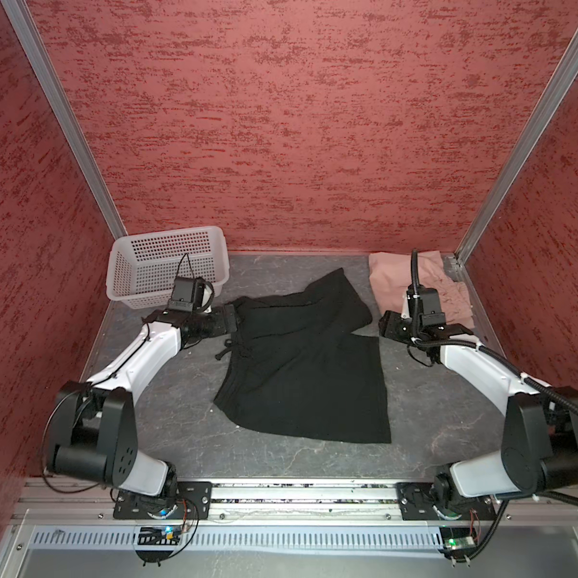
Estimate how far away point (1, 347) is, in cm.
70.0
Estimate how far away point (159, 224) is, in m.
1.173
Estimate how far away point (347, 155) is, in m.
0.972
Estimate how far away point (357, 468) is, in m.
0.802
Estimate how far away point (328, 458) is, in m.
0.817
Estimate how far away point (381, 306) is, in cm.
108.8
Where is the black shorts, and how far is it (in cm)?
(303, 361), 95.2 cm
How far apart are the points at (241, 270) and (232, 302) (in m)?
0.153
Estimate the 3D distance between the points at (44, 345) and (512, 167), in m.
1.322
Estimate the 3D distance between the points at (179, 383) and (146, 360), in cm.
42.7
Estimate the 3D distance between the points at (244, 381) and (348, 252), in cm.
62.4
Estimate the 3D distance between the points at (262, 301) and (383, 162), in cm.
54.0
